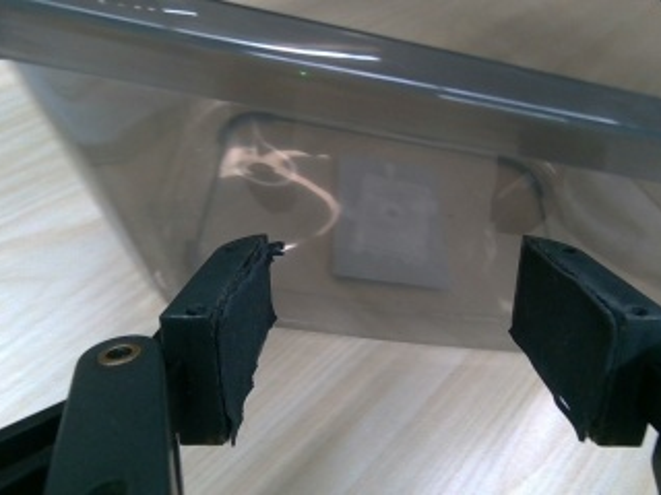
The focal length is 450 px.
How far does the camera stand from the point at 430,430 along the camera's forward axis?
161mm

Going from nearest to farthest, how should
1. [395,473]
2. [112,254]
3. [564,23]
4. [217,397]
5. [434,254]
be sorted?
[217,397] → [395,473] → [112,254] → [434,254] → [564,23]

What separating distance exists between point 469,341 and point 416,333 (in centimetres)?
2.3

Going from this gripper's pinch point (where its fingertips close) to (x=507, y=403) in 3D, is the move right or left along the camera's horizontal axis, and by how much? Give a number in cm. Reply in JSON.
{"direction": "right", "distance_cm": 5.2}

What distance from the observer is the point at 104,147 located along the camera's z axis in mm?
207

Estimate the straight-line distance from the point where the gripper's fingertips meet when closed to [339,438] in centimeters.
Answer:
7.4

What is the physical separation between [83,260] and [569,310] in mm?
169

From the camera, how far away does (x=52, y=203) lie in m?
0.189

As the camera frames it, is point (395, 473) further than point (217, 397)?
Yes

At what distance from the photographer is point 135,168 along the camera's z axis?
0.671 ft

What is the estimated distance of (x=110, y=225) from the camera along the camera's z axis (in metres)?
0.187

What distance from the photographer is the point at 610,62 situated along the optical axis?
1.085 feet

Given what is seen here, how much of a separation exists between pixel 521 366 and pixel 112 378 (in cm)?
16.2

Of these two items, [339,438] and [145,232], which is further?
[145,232]

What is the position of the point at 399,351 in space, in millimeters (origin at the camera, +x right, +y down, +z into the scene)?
(28, 41, 176)

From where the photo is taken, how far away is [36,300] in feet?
0.546

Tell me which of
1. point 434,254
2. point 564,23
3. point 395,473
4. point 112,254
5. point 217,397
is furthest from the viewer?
point 564,23

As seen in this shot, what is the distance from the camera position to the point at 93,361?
67 mm

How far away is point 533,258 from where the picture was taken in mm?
92

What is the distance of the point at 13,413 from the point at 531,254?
0.160 metres

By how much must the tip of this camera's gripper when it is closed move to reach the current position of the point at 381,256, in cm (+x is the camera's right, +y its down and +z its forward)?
(0.6, -0.3, 8.7)

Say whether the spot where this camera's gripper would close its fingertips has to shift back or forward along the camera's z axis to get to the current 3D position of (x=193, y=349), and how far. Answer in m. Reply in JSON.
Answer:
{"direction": "back", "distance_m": 0.042}

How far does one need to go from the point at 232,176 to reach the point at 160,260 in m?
0.052

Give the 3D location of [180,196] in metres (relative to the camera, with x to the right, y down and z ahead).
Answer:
(-0.065, -0.022, 0.201)

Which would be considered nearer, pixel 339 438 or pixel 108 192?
pixel 339 438

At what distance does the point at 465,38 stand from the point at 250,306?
299 mm

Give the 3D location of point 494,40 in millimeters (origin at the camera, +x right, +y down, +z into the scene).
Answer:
(120, -152, 319)
